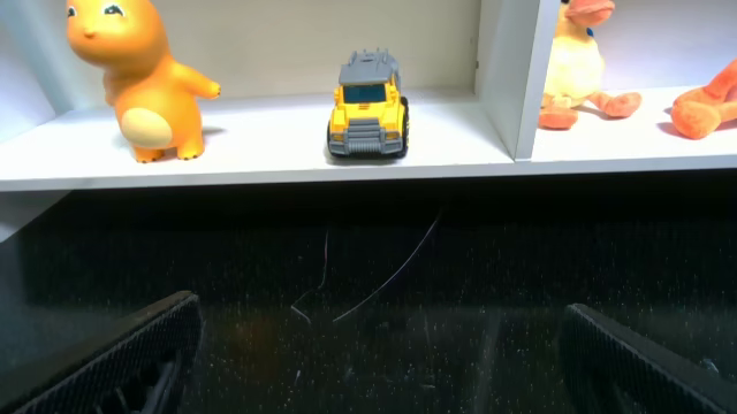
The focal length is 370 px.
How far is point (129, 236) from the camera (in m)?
0.40
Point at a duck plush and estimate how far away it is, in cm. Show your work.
Pixel: (705, 107)
Edges: (702, 87), (724, 121)
Size in the image = √((724 − 702)² + (121 − 87)²) = 40 px
Physical size ≈ 3.0 cm
Distance = focal length × physical size ÷ size in the image = 370 × 3.0 ÷ 40 = 27.8 cm
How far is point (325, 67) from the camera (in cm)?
44.1
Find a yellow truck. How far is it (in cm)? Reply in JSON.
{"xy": [370, 119], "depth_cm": 26.9}
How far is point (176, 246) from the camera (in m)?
0.38
